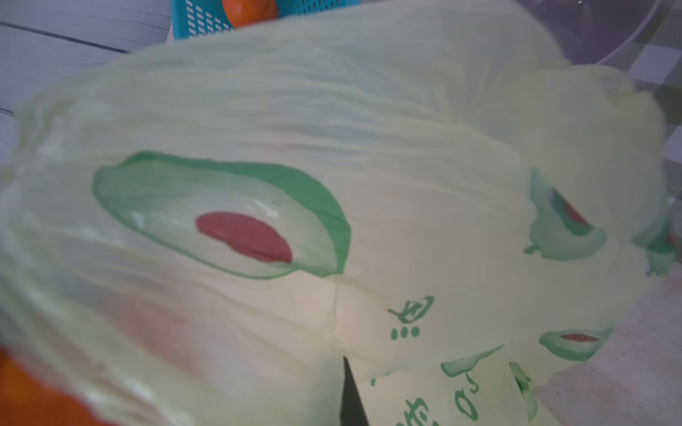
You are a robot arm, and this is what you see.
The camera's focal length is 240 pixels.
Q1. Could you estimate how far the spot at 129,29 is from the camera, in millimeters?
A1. Roughly 501 mm

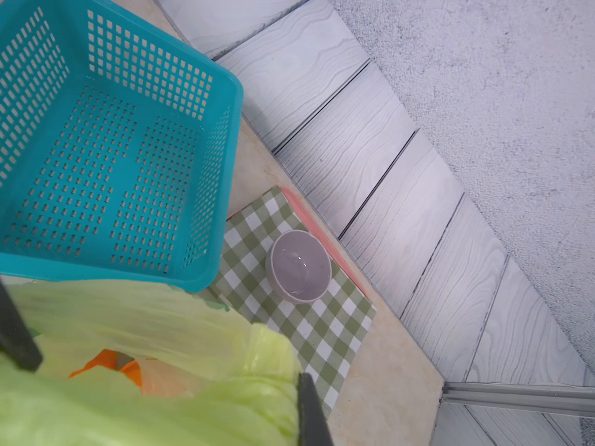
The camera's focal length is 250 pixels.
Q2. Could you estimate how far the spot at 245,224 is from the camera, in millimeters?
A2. Roughly 424 mm

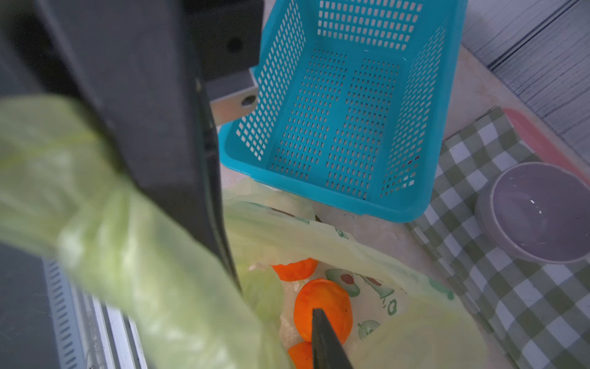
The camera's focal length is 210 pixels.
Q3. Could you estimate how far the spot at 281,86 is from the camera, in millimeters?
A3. Roughly 352 mm

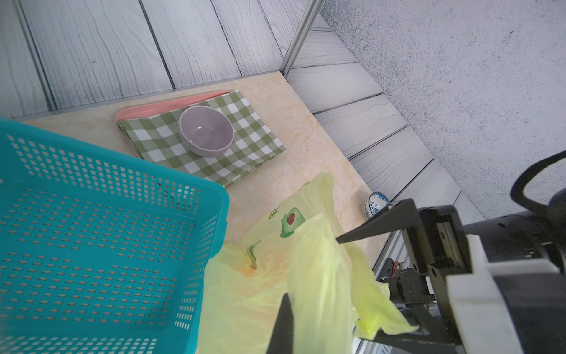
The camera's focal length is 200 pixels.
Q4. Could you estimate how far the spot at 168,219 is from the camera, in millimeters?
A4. Roughly 383 mm

